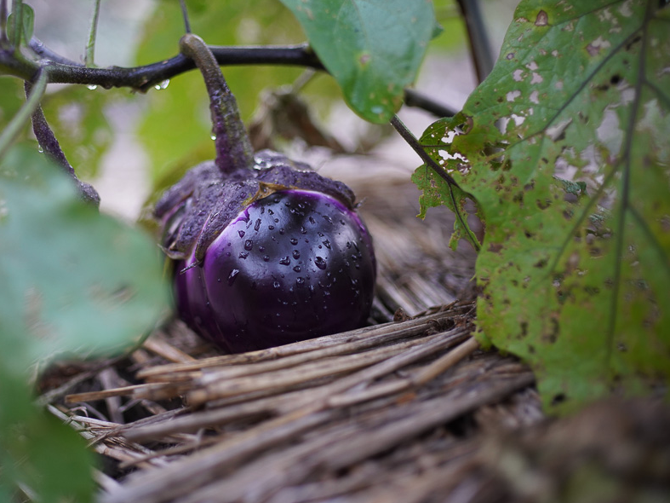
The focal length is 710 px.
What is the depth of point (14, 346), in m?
0.191
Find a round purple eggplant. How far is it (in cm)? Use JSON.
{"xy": [262, 239], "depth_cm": 26.8}
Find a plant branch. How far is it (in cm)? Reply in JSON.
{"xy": [441, 174], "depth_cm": 27.1}
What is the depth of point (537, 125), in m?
0.241
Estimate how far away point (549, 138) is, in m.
0.240
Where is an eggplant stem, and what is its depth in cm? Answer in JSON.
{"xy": [220, 108], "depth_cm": 30.2}
